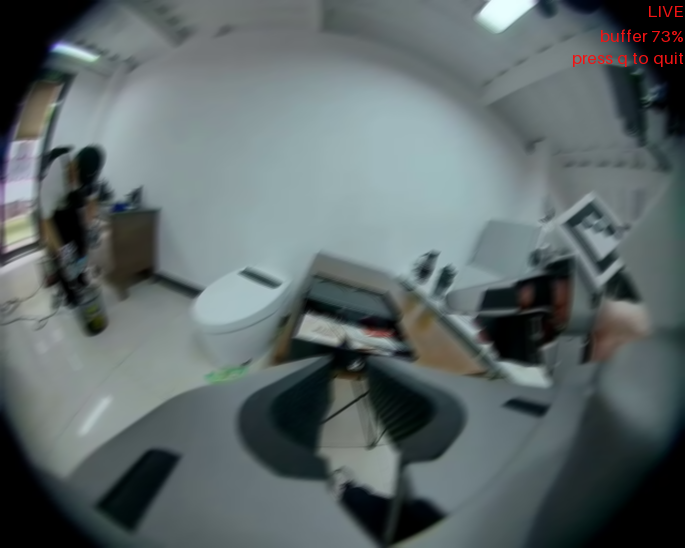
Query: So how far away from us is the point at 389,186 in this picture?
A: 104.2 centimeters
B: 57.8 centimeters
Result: A: 104.2 centimeters
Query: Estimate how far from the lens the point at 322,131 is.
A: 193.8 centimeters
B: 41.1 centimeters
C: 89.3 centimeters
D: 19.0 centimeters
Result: C: 89.3 centimeters
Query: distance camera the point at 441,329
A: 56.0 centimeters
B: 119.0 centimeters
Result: A: 56.0 centimeters
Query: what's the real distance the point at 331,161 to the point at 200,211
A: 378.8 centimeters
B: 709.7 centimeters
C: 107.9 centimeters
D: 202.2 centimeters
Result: C: 107.9 centimeters
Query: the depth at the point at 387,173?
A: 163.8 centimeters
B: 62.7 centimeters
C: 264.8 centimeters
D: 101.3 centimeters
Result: D: 101.3 centimeters
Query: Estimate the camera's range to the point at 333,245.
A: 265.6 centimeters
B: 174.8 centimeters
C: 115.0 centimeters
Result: C: 115.0 centimeters
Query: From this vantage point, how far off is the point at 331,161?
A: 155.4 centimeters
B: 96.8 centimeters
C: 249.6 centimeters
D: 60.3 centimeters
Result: B: 96.8 centimeters
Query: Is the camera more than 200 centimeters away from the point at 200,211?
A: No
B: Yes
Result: A: No
